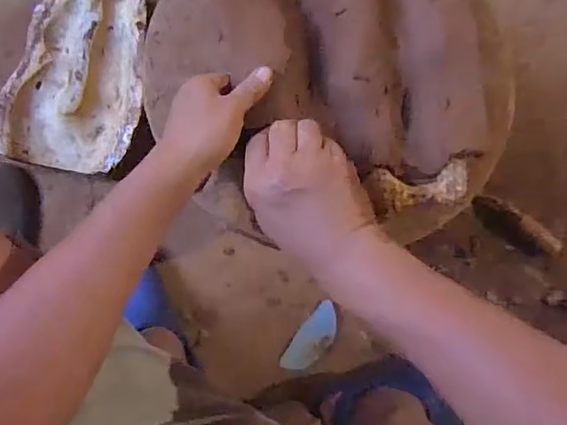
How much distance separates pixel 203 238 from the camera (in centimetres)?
78.5

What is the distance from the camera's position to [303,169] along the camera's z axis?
39.2 centimetres

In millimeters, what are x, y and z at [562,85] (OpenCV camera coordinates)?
(443, -216, 894)

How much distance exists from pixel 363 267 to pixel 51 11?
66.1cm

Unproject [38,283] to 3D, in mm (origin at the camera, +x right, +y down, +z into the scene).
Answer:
(-178, 52, 339)

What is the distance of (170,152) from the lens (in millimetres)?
387

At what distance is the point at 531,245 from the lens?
840 mm

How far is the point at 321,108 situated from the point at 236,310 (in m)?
0.410

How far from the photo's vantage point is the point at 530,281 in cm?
84.8

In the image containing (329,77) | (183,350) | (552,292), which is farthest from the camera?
(552,292)

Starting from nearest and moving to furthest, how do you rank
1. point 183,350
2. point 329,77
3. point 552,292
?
point 329,77 < point 183,350 < point 552,292

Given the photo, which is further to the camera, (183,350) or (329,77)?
(183,350)

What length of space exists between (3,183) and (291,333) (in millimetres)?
514

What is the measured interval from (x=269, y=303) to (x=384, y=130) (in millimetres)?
407

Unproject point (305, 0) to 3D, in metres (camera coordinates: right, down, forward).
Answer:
(0.021, -0.223, 0.508)

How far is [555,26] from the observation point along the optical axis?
912mm

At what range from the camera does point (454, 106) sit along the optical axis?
508 millimetres

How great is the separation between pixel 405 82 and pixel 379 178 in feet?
0.350

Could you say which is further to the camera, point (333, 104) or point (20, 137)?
point (20, 137)

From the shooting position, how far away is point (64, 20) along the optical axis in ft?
2.397

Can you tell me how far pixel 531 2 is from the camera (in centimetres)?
92.9

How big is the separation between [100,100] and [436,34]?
50.6cm

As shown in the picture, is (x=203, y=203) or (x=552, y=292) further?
(x=552, y=292)
